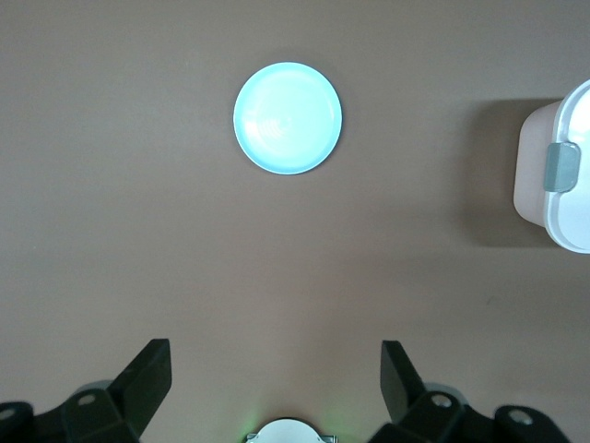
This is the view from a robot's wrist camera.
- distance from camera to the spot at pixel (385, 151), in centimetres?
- 63.2 centimetres
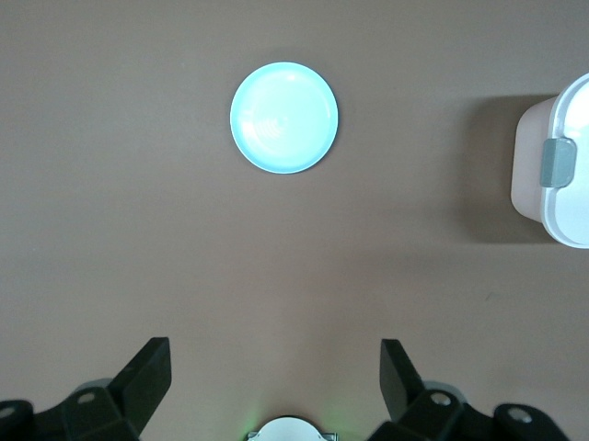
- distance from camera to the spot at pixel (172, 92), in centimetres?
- 63.0 centimetres
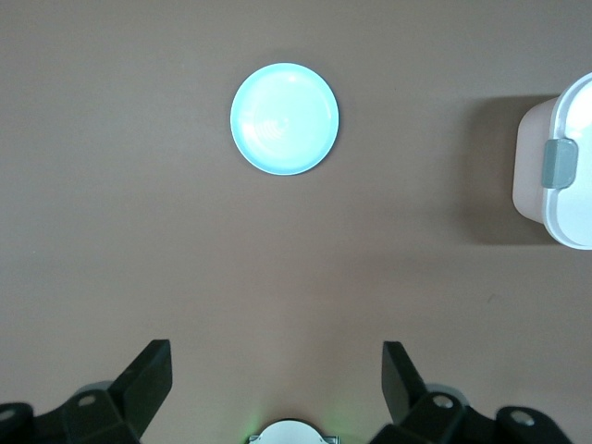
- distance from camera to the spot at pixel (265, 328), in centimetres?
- 70.4 centimetres
